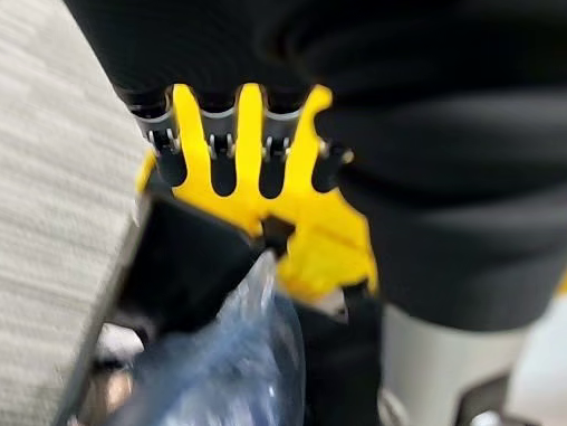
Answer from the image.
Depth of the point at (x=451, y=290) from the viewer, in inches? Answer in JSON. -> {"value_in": 3.6}
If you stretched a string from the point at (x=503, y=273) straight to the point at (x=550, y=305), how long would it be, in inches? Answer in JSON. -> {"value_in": 1.4}
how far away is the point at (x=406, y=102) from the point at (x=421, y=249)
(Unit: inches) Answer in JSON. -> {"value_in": 1.5}
